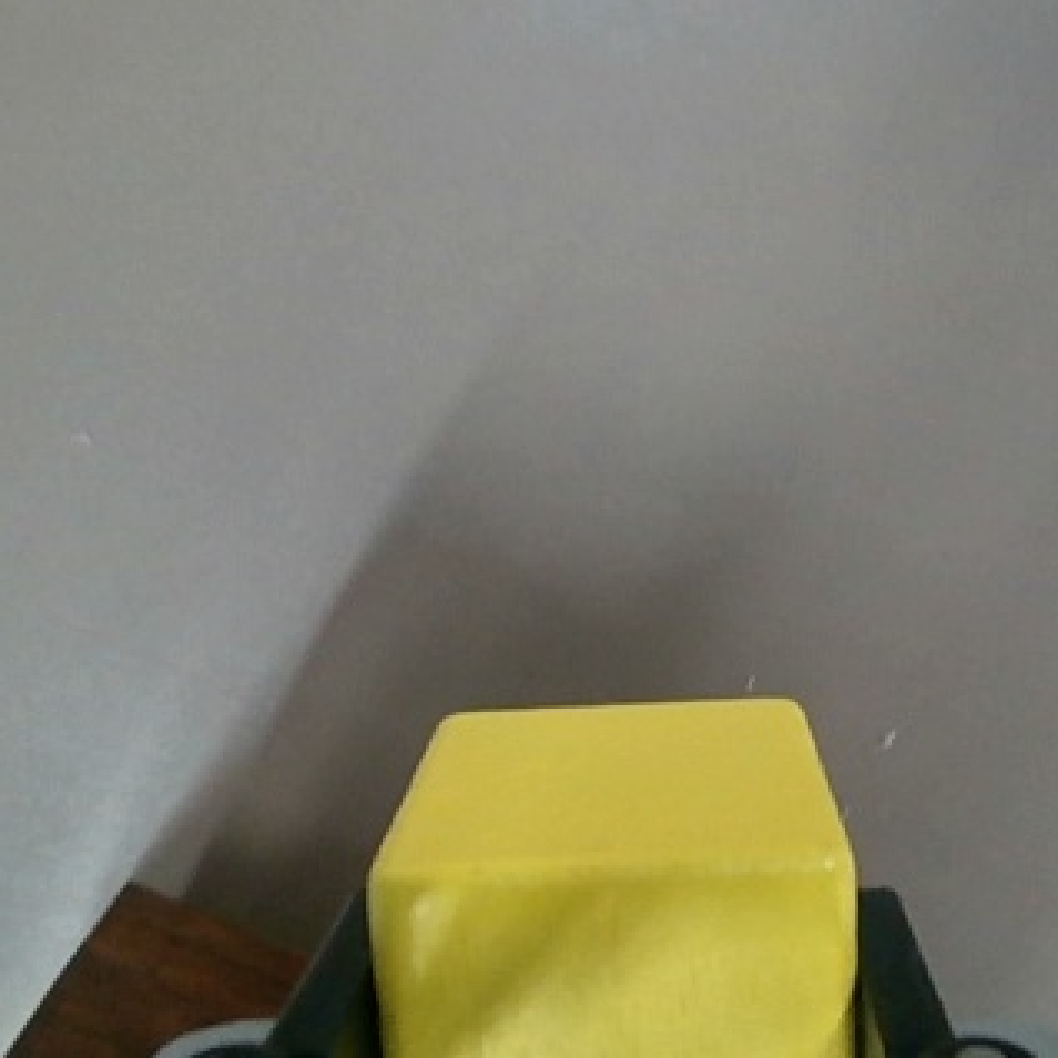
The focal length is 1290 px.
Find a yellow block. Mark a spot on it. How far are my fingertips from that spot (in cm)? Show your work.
Where the fingertips would meet: at (628, 946), depth ~ 16.4 cm
Yellow block: at (613, 886), depth ~ 12.7 cm
Ahead = object depth - fingertip depth = 12.7 - 16.4 = -3.7 cm
Right of the fingertips ~ 0.1 cm
Down from the fingertips ~ -1.9 cm
Straight-line distance = sqrt(ahead**2 + right**2 + down**2) = sqrt((-3.7)**2 + 0.1**2 + (-1.9)**2) = 4.2 cm
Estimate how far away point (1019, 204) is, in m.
0.423
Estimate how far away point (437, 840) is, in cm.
13.4
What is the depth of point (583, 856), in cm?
12.9
